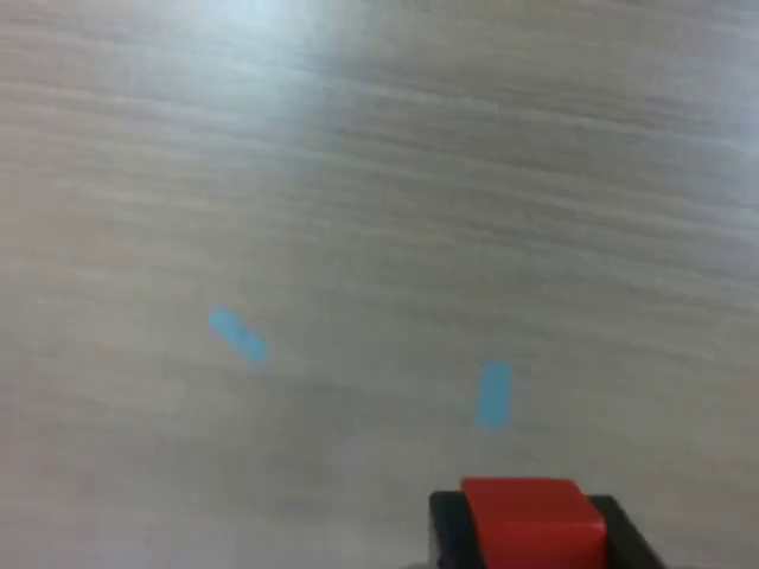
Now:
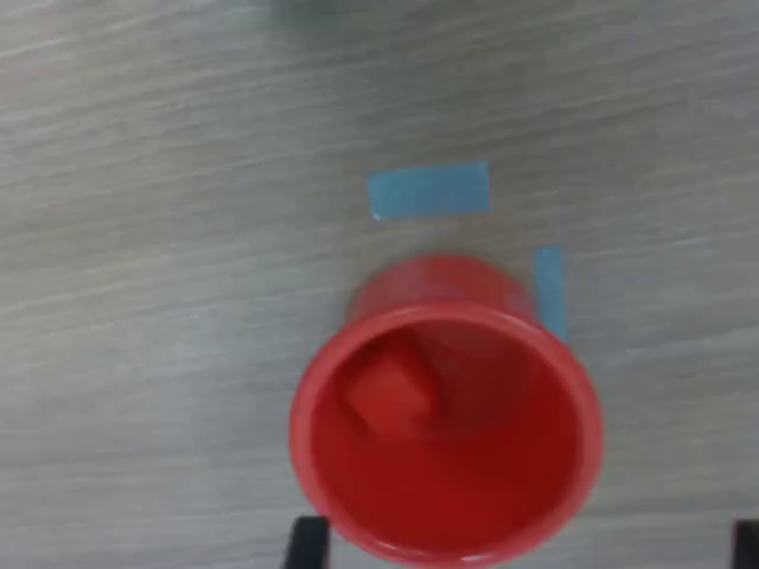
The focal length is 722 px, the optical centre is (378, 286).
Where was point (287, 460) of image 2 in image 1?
out of view
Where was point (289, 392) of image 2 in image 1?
out of view
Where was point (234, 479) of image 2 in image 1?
out of view
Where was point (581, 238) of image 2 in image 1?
out of view
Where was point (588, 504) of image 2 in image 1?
out of view
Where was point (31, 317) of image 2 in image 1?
out of view
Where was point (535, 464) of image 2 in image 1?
out of view
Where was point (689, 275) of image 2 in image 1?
out of view
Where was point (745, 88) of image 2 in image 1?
out of view
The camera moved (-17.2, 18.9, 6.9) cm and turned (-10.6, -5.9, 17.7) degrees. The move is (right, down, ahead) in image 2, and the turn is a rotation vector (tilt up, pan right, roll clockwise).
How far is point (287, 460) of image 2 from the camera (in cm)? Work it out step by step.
Same point in image 1: out of view, so can't triangulate
Depth by eye ≈ 31.5 cm
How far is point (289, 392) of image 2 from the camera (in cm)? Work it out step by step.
Same point in image 1: out of view, so can't triangulate
Depth by eye ≈ 30.2 cm
